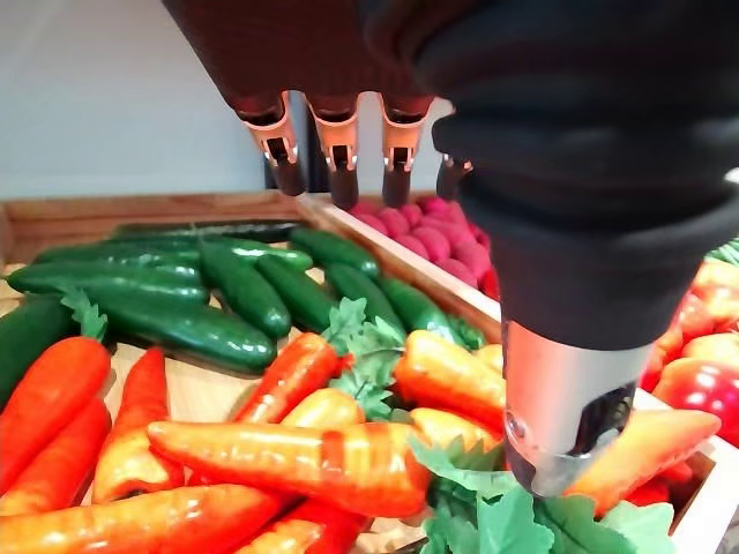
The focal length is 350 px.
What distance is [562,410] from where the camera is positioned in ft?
0.216

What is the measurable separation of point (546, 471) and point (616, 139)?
0.203ft

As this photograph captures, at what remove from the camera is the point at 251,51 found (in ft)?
0.250

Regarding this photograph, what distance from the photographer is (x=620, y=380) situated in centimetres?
6.1

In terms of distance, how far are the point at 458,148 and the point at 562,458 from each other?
0.061 m

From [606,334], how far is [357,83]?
0.075m

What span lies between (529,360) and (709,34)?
0.169 ft

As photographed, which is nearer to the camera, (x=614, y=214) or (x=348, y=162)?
(x=614, y=214)

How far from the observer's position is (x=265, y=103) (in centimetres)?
11.6

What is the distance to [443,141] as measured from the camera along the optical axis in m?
0.064

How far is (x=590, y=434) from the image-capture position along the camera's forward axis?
0.066 m

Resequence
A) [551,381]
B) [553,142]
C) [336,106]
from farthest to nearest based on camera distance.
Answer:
[336,106] → [551,381] → [553,142]

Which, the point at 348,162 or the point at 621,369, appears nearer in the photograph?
the point at 621,369

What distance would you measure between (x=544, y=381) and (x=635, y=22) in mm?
55

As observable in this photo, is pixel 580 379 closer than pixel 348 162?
Yes

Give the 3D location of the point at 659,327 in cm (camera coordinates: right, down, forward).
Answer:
(4.3, 0.6, 5.4)

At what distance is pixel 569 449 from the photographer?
67 mm

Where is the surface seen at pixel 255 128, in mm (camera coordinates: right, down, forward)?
(-49, -63, 139)

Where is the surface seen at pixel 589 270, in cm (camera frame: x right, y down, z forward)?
(3.1, -0.2, 5.1)

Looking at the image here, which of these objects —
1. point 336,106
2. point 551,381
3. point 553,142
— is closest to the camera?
point 553,142

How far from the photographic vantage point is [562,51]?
3.9cm

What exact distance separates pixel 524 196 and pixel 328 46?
5.2cm

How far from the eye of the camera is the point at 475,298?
0.272m
